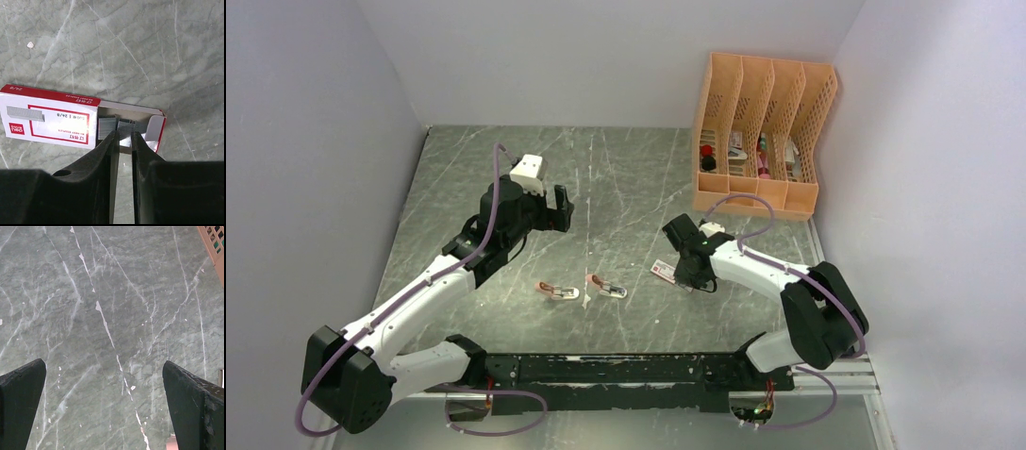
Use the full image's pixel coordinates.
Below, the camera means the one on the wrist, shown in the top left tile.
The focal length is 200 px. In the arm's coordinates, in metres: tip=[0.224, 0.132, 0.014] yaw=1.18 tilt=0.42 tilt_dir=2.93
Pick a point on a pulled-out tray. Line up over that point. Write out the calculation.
Pulled-out tray: at (154, 122)
Spot straight below the gripper: (125, 134)
Gap right in the picture ~ 0.021 m
Gap up in the picture ~ 0.012 m
Picture right, in the arm's axes = (cos(yaw), sin(yaw)) = (cos(1.18), sin(1.18)) = (0.381, 0.925)
Picture up, in the arm's axes = (-sin(yaw), cos(yaw)) = (-0.925, 0.381)
Move = gap right * picture right + gap up * picture up = 0.021 * (0.381, 0.925) + 0.012 * (-0.925, 0.381) = (-0.003, 0.024) m
Goal = tip + move = (0.224, 0.132) + (-0.003, 0.024) = (0.221, 0.156) m
Distance to move = sqrt((-0.003)**2 + 0.024**2) = 0.024 m
Lined up to begin with (within 0.02 m)? 0.024 >= 0.02, so no
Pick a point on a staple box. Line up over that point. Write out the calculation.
Staple box: at (48, 122)
Spot straight below the gripper: (125, 134)
Gap right in the picture ~ -0.054 m
Gap up in the picture ~ 0.012 m
Picture right, in the arm's axes = (cos(yaw), sin(yaw)) = (cos(1.18), sin(1.18)) = (0.381, 0.925)
Picture up, in the arm's axes = (-sin(yaw), cos(yaw)) = (-0.925, 0.381)
Move = gap right * picture right + gap up * picture up = -0.054 * (0.381, 0.925) + 0.012 * (-0.925, 0.381) = (-0.032, -0.045) m
Goal = tip + move = (0.224, 0.132) + (-0.032, -0.045) = (0.192, 0.087) m
Distance to move = sqrt((-0.032)**2 + (-0.045)**2) = 0.055 m
Lined up to begin with (within 0.02 m)? 0.055 >= 0.02, so no
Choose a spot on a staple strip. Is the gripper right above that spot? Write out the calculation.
Staple strip: at (126, 128)
Spot straight below the gripper: (125, 134)
Gap right in the picture ~ 0.001 m
Gap up in the picture ~ 0.006 m
Picture right, in the arm's axes = (cos(yaw), sin(yaw)) = (cos(1.18), sin(1.18)) = (0.381, 0.925)
Picture up, in the arm's axes = (-sin(yaw), cos(yaw)) = (-0.925, 0.381)
Move = gap right * picture right + gap up * picture up = 0.001 * (0.381, 0.925) + 0.006 * (-0.925, 0.381) = (-0.005, 0.003) m
Goal = tip + move = (0.224, 0.132) + (-0.005, 0.003) = (0.219, 0.135) m
Distance to move = sqrt((-0.005)**2 + 0.003**2) = 0.006 m
Lined up (within 0.02 m)? 0.006 < 0.02, so yes
